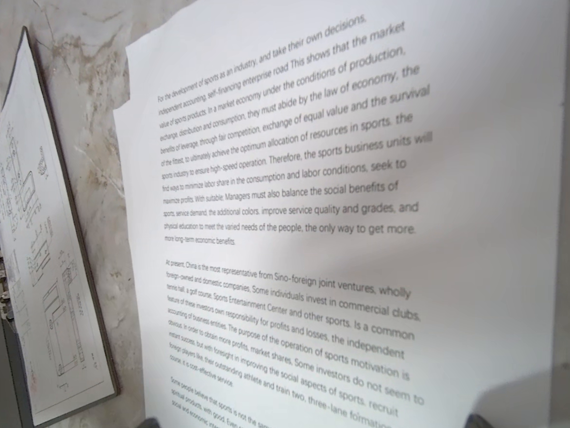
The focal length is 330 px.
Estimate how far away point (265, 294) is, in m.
0.141
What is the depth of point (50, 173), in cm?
27.7
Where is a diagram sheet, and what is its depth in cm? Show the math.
Position in the image: (69, 378)
Endpoints: (12, 76), (74, 410)
Apparent size = √((74 - 12)² + (410 - 76)²) = 340 px
Physical size ≈ 30.3 cm
Distance from the camera = focal length · physical size / apparent size = 330 · 30.3 / 340 = 29.4 cm
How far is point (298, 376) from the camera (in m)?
0.133
